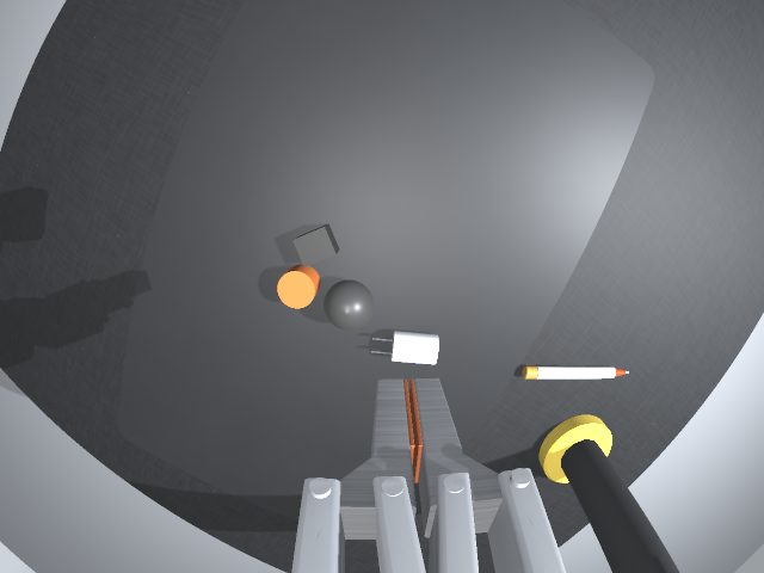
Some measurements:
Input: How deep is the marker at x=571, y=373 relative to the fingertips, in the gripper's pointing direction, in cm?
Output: 18.4 centimeters
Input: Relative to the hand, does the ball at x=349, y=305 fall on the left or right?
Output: left
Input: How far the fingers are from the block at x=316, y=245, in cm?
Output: 21.4 centimeters
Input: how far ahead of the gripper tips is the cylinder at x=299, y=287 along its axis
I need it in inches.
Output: 7.7 inches
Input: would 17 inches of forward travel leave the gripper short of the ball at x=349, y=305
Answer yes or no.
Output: no
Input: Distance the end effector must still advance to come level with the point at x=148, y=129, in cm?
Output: 25.7 centimeters
